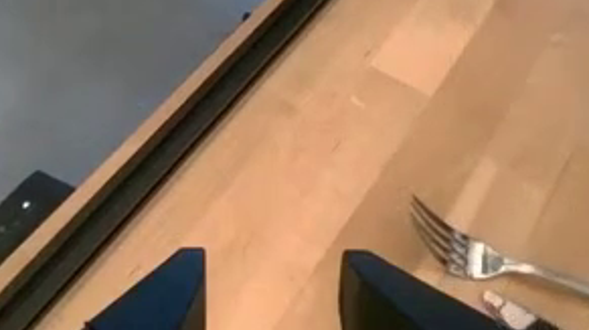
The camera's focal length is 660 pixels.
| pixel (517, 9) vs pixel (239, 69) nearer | Pixel (239, 69). |
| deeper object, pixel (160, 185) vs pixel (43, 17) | Pixel (43, 17). |
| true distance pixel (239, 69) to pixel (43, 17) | 130 cm. |
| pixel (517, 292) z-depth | 39 cm. |
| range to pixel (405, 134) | 44 cm. |
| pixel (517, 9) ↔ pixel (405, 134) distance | 16 cm. |
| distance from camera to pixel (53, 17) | 156 cm. |
